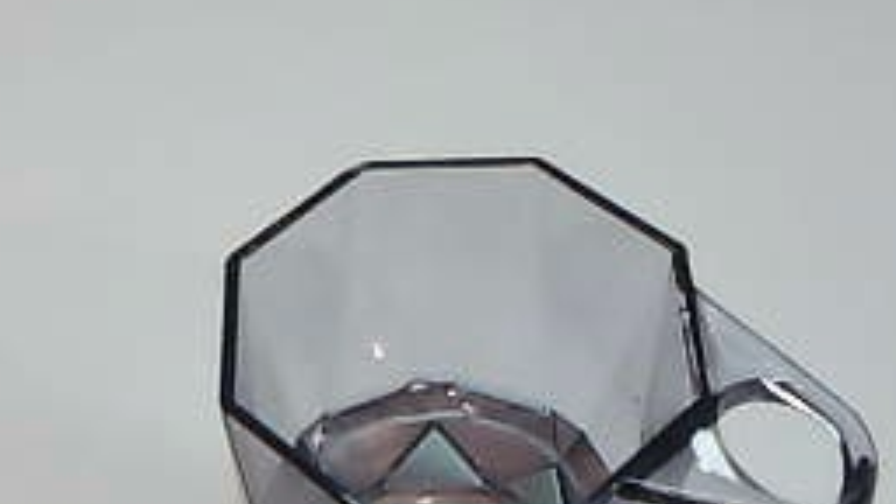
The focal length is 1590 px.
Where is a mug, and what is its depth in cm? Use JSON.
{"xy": [467, 460], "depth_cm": 33.4}
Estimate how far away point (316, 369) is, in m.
0.305
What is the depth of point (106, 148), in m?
0.436
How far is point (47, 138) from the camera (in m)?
0.440
